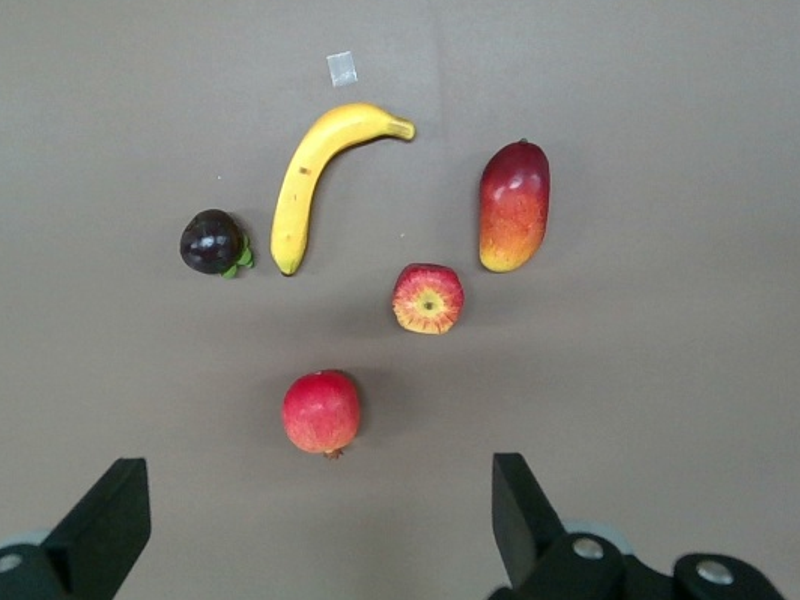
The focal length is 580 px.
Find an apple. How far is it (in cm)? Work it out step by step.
Pixel: (427, 290)
Endpoints: (393, 298), (463, 298)
Apparent size = 463 - 393 = 70 px
True size ≈ 6.4 cm
Depth = focal length * true size / apparent size = 580 * 6.4 / 70 = 53.0 cm
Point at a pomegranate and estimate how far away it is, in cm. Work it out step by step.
Pixel: (321, 403)
Endpoints: (321, 372), (321, 453)
Apparent size = 453 - 372 = 81 px
True size ≈ 7.6 cm
Depth = focal length * true size / apparent size = 580 * 7.6 / 81 = 54.4 cm
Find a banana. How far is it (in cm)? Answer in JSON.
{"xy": [358, 122], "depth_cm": 53.7}
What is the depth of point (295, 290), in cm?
59.7
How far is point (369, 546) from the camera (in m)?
0.631
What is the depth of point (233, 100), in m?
0.573
